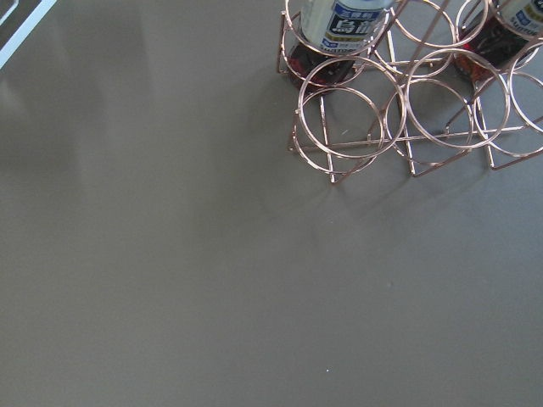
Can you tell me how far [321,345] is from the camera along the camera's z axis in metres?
0.423

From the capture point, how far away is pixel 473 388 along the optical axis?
0.422m

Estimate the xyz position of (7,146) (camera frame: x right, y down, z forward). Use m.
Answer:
(-0.291, -0.066, 0.432)

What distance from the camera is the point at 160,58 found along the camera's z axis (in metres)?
0.444

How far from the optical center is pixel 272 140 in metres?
0.439

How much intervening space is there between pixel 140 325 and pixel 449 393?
0.338 metres

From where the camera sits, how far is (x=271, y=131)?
1.444 feet

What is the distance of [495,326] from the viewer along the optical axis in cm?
42.8

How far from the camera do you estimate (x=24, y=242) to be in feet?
1.393

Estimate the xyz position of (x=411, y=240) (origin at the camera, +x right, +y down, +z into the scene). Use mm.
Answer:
(153, 38, 434)

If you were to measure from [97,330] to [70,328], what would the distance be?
0.029 meters

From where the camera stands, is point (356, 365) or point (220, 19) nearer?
point (356, 365)

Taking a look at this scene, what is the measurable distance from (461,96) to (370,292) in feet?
0.803

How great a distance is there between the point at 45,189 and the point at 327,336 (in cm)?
34.4

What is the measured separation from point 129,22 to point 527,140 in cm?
47.0

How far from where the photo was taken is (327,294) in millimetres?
427

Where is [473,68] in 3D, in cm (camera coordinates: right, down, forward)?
(22.5, -15.3, 43.9)

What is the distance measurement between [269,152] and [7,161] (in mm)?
288

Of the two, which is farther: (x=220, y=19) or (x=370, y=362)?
(x=220, y=19)

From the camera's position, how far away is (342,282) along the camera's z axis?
0.428 metres

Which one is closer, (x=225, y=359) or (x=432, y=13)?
(x=225, y=359)
